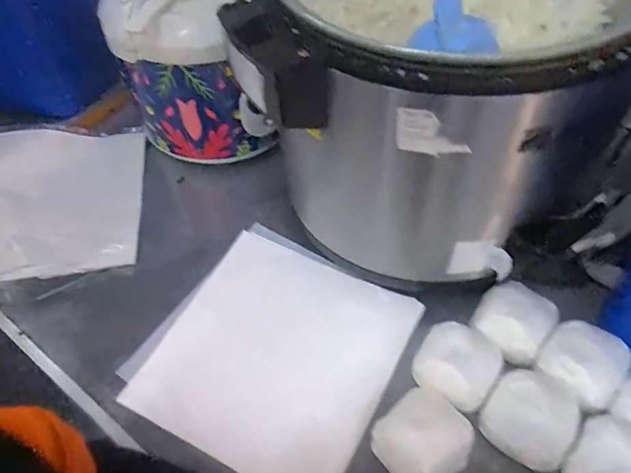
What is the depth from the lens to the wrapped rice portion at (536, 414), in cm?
47.4
